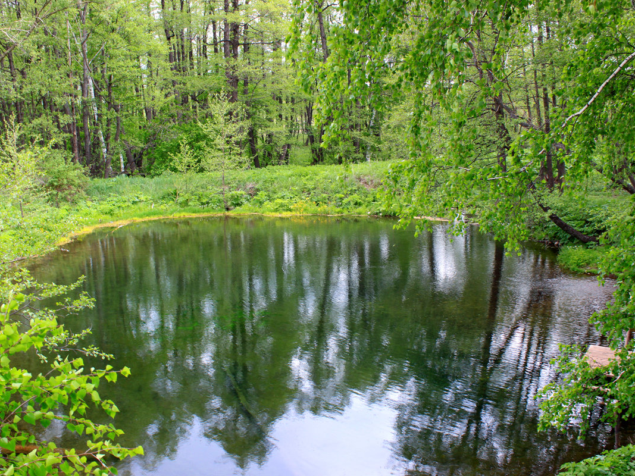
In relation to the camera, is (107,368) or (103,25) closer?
(107,368)

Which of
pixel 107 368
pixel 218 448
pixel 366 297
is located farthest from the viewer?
pixel 366 297

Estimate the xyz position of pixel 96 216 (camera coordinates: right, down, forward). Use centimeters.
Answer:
(-1126, -111, 2254)

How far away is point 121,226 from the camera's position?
21799 mm

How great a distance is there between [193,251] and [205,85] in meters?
18.3

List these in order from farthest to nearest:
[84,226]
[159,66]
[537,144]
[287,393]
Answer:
[159,66] > [84,226] > [287,393] > [537,144]

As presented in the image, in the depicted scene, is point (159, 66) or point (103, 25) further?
point (159, 66)

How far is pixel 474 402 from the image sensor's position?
6.63 meters

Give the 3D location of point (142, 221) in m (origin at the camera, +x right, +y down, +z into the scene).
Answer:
(-9.20, -0.89, 23.31)

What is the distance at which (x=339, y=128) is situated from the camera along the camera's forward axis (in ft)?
12.9

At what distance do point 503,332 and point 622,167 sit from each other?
11.9 ft

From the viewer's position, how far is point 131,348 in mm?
8346

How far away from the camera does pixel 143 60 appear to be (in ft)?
117

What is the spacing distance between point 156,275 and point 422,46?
1144 centimetres

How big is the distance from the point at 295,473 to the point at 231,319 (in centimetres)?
497

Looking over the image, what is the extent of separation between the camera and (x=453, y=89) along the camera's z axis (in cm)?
349

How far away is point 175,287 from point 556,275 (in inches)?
411

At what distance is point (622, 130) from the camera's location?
3877mm

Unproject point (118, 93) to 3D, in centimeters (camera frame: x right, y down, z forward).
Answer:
(-1312, -949, 2911)

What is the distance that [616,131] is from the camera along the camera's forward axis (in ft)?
12.8

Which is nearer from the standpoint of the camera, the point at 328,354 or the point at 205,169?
the point at 328,354

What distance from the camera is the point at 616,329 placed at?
3516mm

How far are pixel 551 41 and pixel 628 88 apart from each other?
973 centimetres
